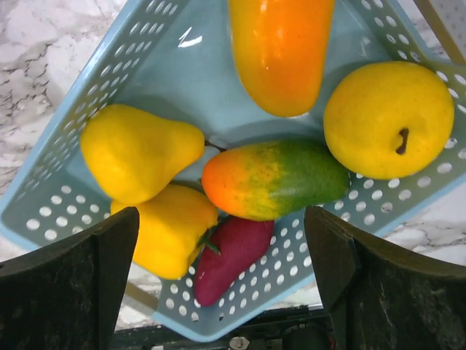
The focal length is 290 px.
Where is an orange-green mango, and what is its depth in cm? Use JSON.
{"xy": [277, 179], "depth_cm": 21.1}
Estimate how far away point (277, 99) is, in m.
0.19
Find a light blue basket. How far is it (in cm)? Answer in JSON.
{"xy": [145, 57], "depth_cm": 22.1}
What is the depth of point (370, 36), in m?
0.21
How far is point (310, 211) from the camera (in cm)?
13.8
